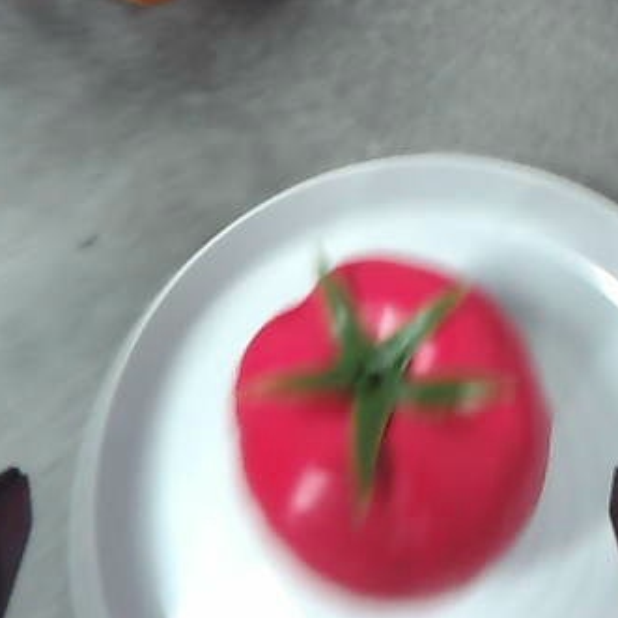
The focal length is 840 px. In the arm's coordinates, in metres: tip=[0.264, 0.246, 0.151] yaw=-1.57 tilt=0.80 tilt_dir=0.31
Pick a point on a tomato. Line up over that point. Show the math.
Tomato: at (391, 426)
Where the gripper would land: (408, 536)
Error right in the picture ≈ -0.002 m
Error up in the picture ≈ 0.022 m
Picture right, in the arm's axes = (cos(yaw), sin(yaw)) = (cos(-1.57), sin(-1.57)) = (0.001, -1.000)
Picture up, in the arm's axes = (-sin(yaw), cos(yaw)) = (1.000, 0.001)
Move = error right × picture right + error up × picture up = -0.002 × (0.001, -1.000) + 0.022 × (1.000, 0.001) = (0.022, 0.002) m
Goal = tip + move = (0.264, 0.246) + (0.022, 0.002) = (0.286, 0.248) m
Distance to move = √(0.022² + 0.002²) = 0.022 m
Lined up already (within 0.02 m)? 0.022 ≥ 0.02, so no
